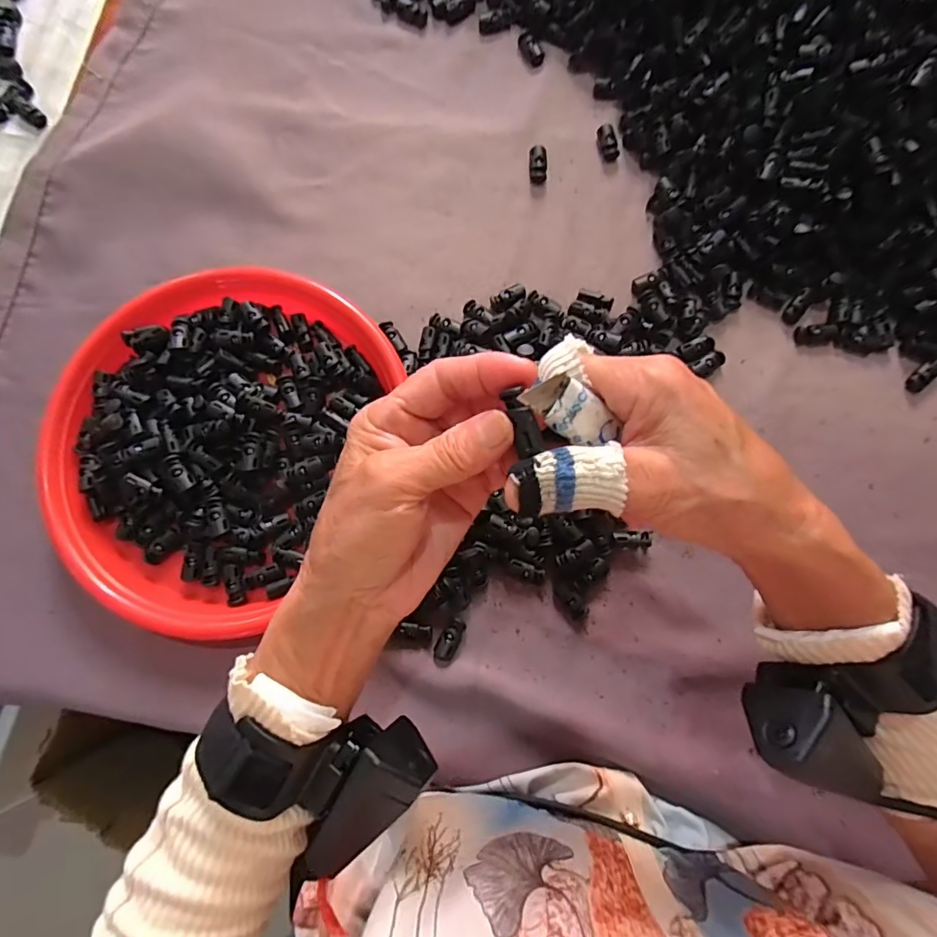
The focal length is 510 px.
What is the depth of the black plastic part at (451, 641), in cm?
34.7
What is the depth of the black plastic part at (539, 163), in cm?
41.2
